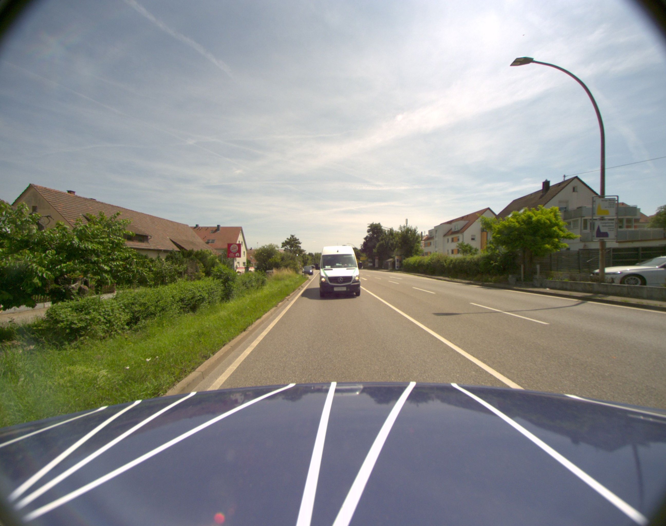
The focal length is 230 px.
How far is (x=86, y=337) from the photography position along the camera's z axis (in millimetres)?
5124

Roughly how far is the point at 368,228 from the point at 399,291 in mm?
62933

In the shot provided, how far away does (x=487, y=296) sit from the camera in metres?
10.9

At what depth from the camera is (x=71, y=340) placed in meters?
5.04

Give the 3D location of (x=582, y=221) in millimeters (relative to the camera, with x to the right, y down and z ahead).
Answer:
(28543, -5035, 26942)

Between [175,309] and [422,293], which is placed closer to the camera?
[175,309]

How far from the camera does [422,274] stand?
29.1m

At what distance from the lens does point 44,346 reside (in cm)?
568

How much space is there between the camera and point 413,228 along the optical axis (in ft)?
156

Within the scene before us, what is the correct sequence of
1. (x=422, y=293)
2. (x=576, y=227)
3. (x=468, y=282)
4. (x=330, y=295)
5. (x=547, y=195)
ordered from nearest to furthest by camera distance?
(x=330, y=295) < (x=422, y=293) < (x=468, y=282) < (x=576, y=227) < (x=547, y=195)

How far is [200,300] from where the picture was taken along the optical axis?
9329 millimetres

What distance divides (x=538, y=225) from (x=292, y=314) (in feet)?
45.8

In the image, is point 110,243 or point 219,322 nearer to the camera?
point 219,322

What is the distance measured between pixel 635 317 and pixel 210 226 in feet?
227

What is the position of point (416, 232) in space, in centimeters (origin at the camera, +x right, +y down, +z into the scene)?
(1678, -668, 4745)

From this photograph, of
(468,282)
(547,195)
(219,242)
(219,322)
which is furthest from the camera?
(219,242)

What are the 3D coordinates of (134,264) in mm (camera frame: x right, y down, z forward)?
(-6888, -50, 8053)

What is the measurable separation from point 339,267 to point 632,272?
490 inches

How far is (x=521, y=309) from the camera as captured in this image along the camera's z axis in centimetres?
790

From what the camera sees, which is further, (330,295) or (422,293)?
(422,293)

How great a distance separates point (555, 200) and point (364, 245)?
48.1m

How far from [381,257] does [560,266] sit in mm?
51307

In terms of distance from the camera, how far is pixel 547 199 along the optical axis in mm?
29905
